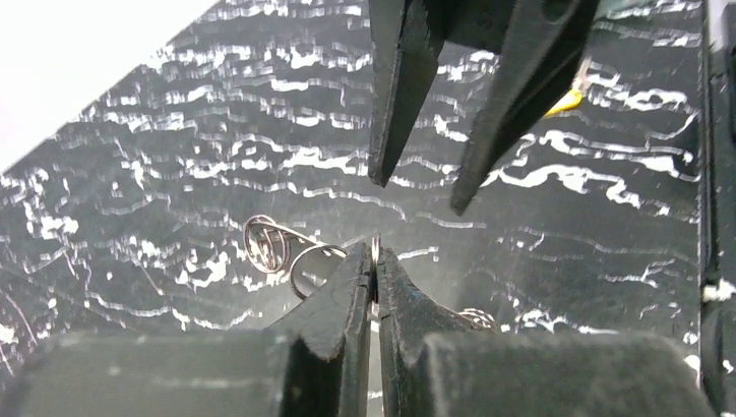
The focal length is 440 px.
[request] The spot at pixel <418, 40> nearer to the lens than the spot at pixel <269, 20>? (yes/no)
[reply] Yes
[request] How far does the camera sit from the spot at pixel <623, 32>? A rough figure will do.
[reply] 43 cm
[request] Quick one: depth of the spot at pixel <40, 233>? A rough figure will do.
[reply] 44 cm
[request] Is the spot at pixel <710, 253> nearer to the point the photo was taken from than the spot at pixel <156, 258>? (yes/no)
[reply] Yes
